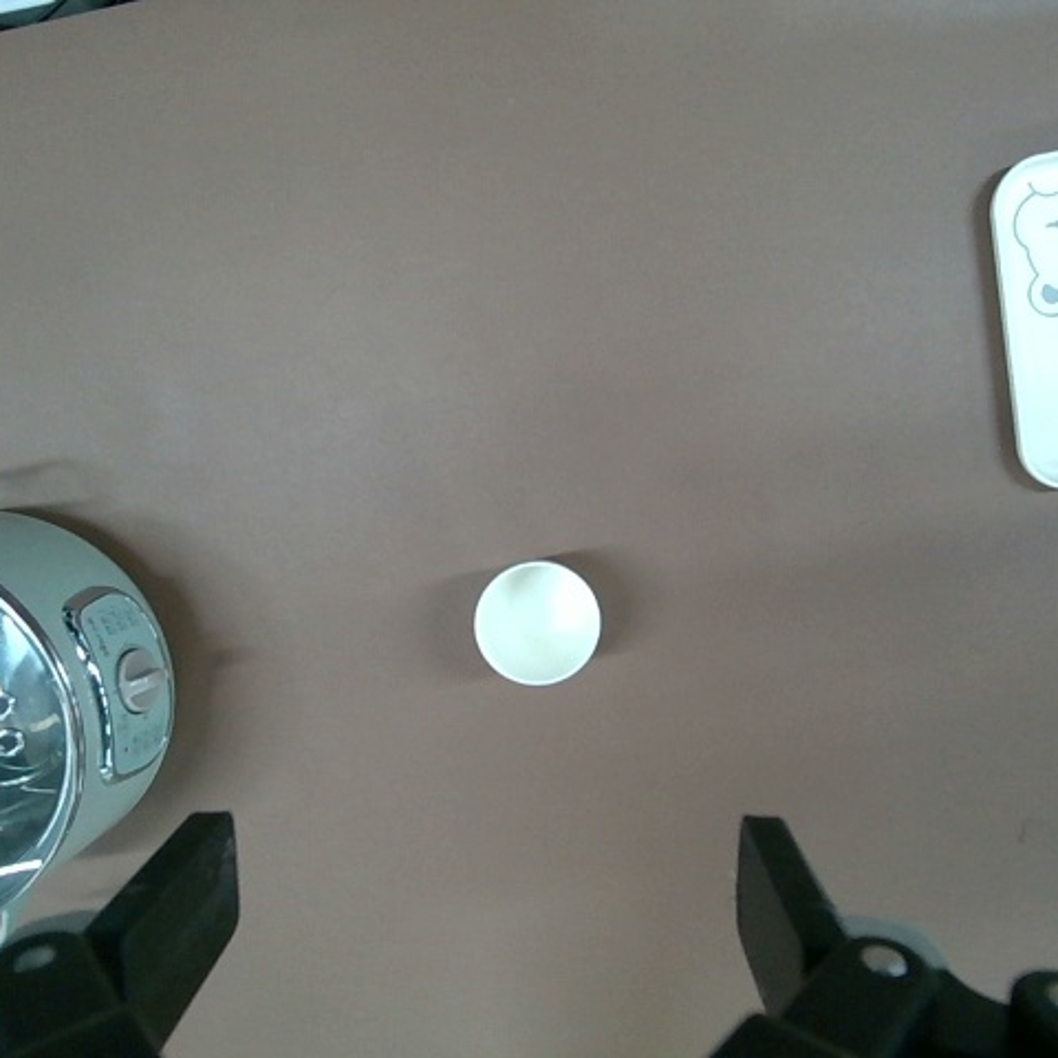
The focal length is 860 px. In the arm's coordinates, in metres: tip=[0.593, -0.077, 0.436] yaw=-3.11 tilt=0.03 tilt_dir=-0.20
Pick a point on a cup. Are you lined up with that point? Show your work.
Cup: at (536, 616)
Where the gripper would land: (544, 585)
Gap right in the picture ≈ -0.006 m
Gap up in the picture ≈ -0.022 m
Picture right, in the arm's axes = (cos(yaw), sin(yaw)) = (cos(-3.11), sin(-3.11)) = (-1.000, -0.032)
Picture up, in the arm's axes = (-sin(yaw), cos(yaw)) = (0.032, -1.000)
Move = gap right × picture right + gap up × picture up = -0.006 × (-1.000, -0.032) + (-0.022) × (0.032, -1.000) = (0.005, 0.022) m
New position = tip + move = (0.593, -0.077) + (0.005, 0.022) = (0.598, -0.055) m
Distance to move = √(0.005² + 0.022²) = 0.023 m
Lined up (within 0.02 m)? 0.023 ≥ 0.02, so no
